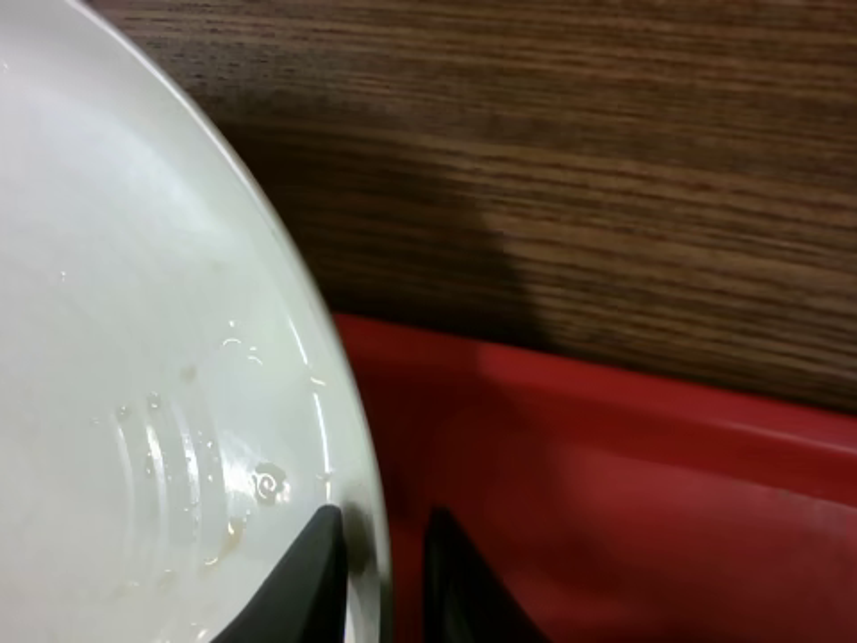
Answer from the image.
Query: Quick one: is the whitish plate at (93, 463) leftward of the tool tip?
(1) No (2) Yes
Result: (2) Yes
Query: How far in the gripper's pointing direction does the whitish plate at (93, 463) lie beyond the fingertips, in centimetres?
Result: 1.6 centimetres
